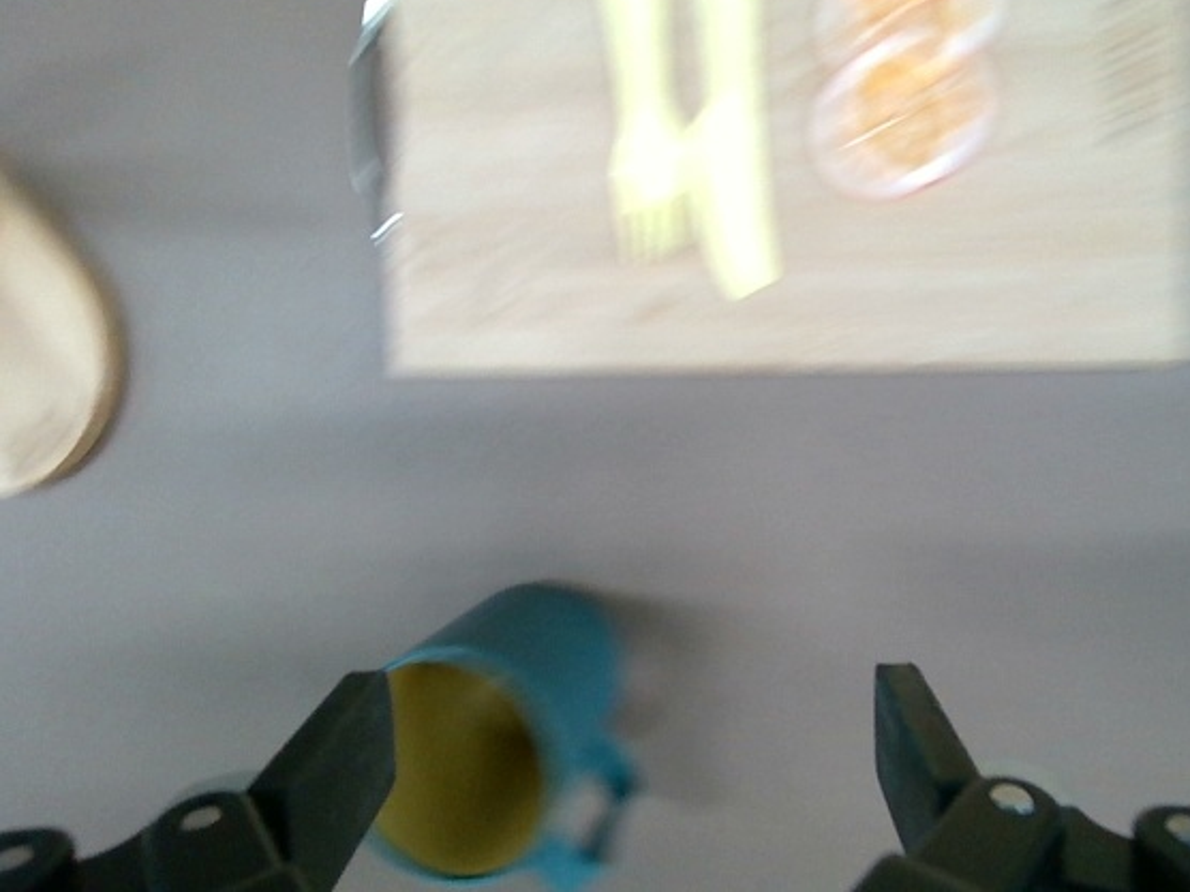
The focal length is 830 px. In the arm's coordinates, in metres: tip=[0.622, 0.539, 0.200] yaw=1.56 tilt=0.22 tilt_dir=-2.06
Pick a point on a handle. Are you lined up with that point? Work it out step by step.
Handle: at (369, 78)
Spot straight below the gripper: (751, 513)
Offset right in the image ~ -0.168 m
Offset up in the image ~ 0.195 m
Image right, in the arm's axes = (cos(yaw), sin(yaw)) = (cos(1.56), sin(1.56)) = (0.011, 1.000)
Image up, in the arm's axes = (-sin(yaw), cos(yaw)) = (-1.000, 0.011)
Move = offset right * image right + offset up * image up = -0.168 * (0.011, 1.000) + 0.195 * (-1.000, 0.011) = (-0.197, -0.166) m
Goal = tip + move = (0.622, 0.539) + (-0.197, -0.166) = (0.425, 0.373) m
Length of the move = sqrt((-0.197)**2 + (-0.166)**2) = 0.258 m
Lined up (within 0.02 m)? 0.258 >= 0.02, so no
